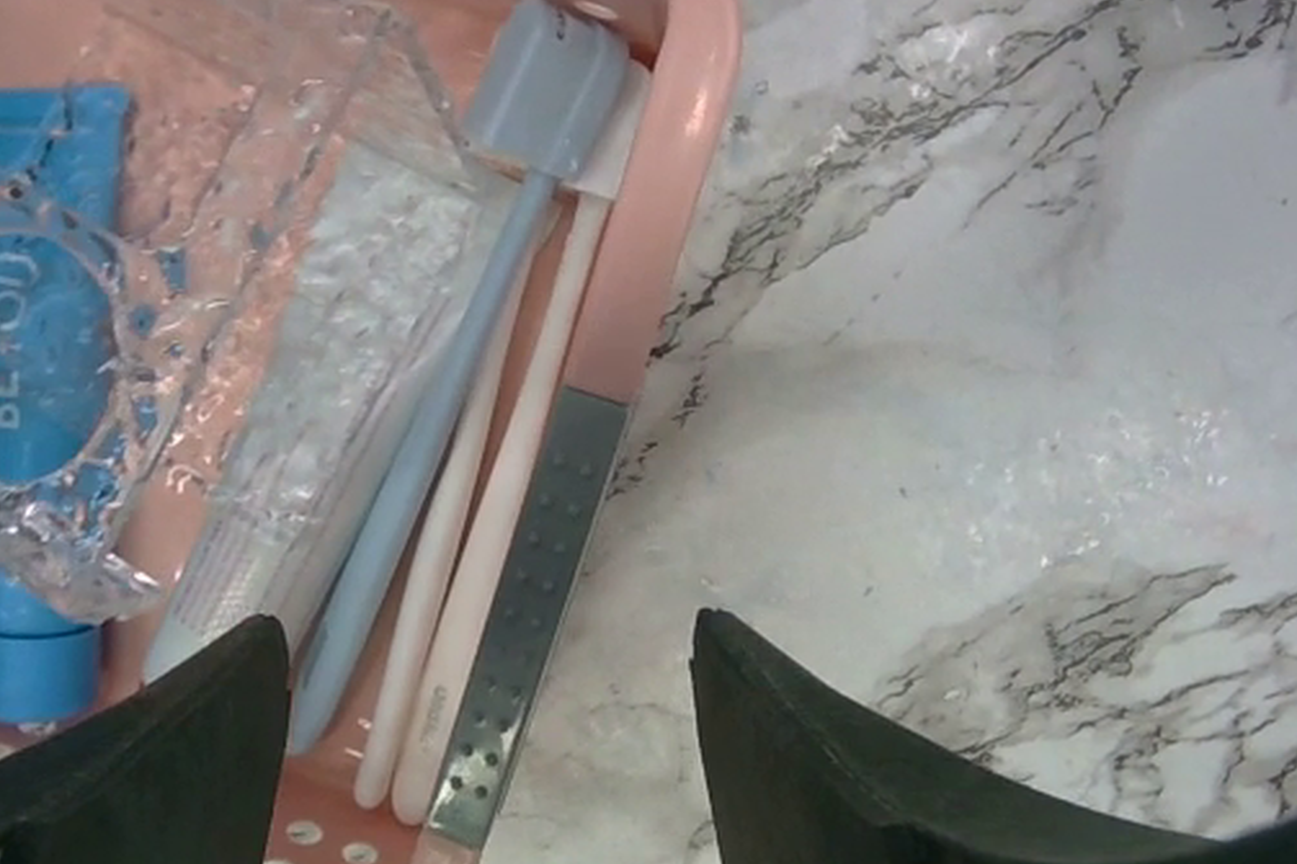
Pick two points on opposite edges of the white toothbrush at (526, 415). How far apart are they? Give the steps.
Real size ≈ 18.4 cm
Edge pixels: (400, 818), (636, 65)
Size in pixels = √((636 - 400)² + (818 - 65)²) = 789 px
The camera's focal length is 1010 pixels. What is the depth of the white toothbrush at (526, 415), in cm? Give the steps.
Distance from the camera = focal length × real size / size in pixels = 1010 × 18.4 / 789 = 23.6 cm
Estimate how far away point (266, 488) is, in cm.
22.5
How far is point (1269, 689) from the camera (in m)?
0.220
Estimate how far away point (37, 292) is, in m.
0.230
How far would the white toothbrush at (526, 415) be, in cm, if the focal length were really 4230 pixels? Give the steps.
Distance from the camera = focal length × real size / size in pixels = 4230 × 18.4 / 789 = 98.6 cm
